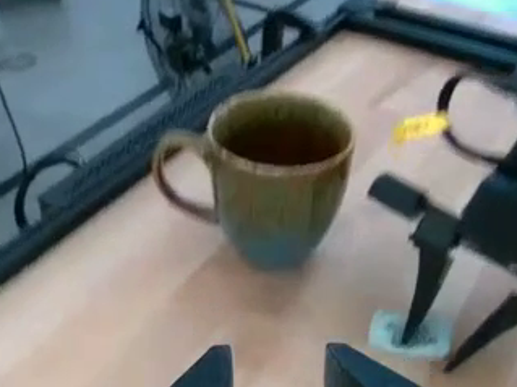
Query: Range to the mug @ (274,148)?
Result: 42.2 cm from the camera.
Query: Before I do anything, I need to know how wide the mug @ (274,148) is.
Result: About 11.4 cm.
